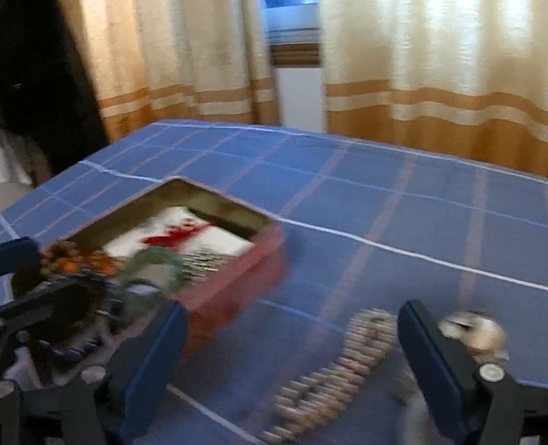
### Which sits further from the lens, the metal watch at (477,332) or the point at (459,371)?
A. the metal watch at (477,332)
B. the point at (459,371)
A

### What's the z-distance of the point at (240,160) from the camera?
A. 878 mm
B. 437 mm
B

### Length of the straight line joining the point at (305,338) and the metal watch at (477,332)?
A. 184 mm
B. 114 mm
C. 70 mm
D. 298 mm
B

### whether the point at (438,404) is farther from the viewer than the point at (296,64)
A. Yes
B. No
B

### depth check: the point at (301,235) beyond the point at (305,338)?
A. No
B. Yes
B

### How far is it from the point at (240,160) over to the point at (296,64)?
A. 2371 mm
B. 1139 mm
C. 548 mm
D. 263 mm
C

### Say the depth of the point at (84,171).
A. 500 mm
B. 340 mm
A

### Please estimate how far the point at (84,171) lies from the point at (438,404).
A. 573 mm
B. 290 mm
A

